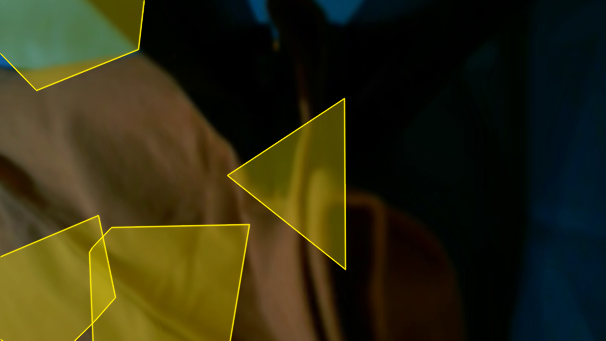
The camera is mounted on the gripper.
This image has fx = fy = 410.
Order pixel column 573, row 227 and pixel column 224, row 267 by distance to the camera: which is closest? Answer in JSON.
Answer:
{"estimate": "pixel column 573, row 227"}
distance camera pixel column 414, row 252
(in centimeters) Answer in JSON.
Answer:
{"estimate_cm": 10.0}
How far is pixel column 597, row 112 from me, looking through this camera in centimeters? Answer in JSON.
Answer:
{"estimate_cm": 8.6}
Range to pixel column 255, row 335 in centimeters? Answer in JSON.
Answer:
{"estimate_cm": 13.1}
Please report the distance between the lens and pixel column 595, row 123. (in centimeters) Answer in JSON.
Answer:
{"estimate_cm": 8.6}
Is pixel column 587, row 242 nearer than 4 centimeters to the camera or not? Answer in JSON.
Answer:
{"estimate": false}
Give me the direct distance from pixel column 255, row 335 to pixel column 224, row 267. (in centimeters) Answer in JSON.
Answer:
{"estimate_cm": 2.4}
